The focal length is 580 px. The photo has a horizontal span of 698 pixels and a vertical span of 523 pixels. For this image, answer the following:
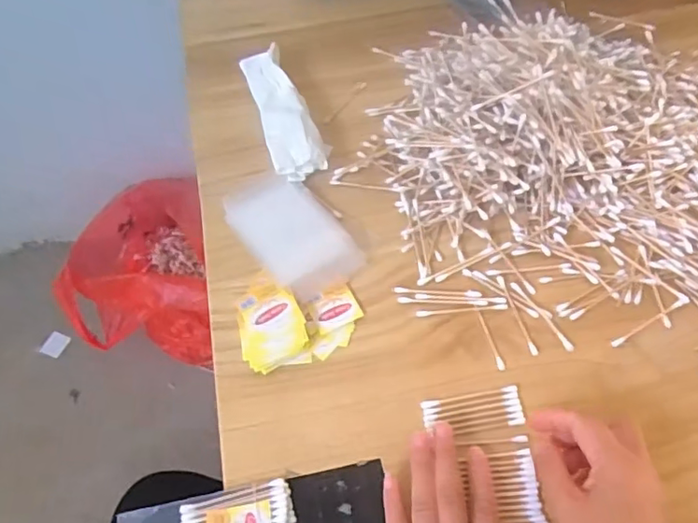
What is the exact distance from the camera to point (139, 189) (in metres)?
1.094

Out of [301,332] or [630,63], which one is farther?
[630,63]

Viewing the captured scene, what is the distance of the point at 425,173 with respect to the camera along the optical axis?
531 millimetres

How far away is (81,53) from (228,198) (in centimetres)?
117.3

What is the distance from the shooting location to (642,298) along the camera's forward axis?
468 millimetres

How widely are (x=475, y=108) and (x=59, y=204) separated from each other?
1.182 metres

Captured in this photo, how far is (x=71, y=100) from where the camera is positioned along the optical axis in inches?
56.75

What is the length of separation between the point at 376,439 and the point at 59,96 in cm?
133.3

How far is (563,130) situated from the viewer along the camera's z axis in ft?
1.609

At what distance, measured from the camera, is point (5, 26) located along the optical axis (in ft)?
4.232

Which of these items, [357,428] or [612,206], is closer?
[357,428]

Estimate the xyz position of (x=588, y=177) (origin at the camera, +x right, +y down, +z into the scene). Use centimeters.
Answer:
(20.7, -7.2, 50.1)

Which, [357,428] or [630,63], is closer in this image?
[357,428]

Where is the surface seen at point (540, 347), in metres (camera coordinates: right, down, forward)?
(0.149, 0.067, 0.450)

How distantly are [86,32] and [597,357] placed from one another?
4.836 ft

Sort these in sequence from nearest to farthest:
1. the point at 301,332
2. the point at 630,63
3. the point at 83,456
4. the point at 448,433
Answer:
the point at 448,433
the point at 301,332
the point at 630,63
the point at 83,456

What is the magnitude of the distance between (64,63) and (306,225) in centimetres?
120.5

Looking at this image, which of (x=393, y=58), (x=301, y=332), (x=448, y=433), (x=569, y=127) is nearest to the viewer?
(x=448, y=433)

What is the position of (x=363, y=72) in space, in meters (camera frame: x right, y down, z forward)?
(0.017, -0.211, 0.646)

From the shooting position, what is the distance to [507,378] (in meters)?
0.439

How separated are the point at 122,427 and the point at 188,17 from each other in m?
0.695

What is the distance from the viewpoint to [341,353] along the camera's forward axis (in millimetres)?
461

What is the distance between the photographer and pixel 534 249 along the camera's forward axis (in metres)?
0.498
